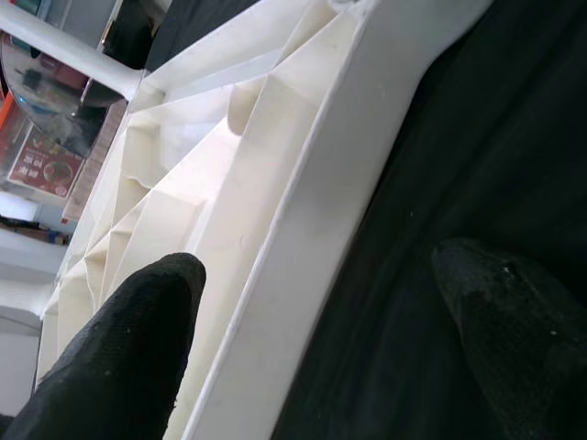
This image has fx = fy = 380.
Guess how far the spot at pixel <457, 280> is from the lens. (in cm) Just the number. 8.6
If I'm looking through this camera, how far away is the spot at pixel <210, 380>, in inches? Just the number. 4.8
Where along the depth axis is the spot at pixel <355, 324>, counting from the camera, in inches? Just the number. 5.1
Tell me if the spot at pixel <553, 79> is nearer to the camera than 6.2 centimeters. no
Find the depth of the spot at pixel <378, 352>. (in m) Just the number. 0.120
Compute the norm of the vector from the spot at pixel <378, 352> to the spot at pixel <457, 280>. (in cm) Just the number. 4.5
